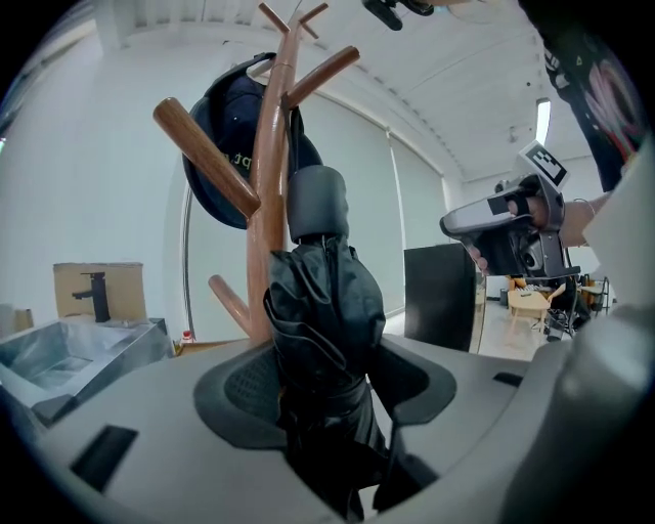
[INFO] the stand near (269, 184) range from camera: 4.6 inches.
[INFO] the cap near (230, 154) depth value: 5.8 inches.
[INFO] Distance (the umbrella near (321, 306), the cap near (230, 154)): 8.0 inches.
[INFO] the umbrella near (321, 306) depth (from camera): 3.3 inches.
